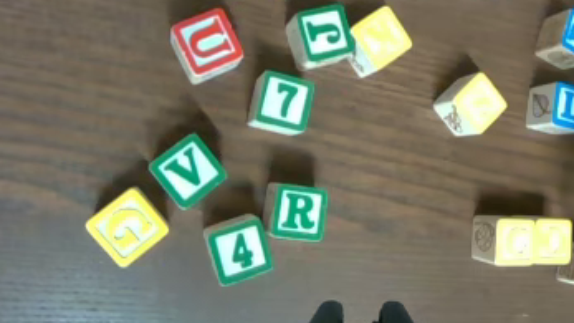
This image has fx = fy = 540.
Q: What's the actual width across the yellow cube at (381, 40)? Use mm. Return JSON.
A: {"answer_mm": 36}
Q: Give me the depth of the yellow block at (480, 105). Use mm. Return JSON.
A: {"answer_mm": 348}
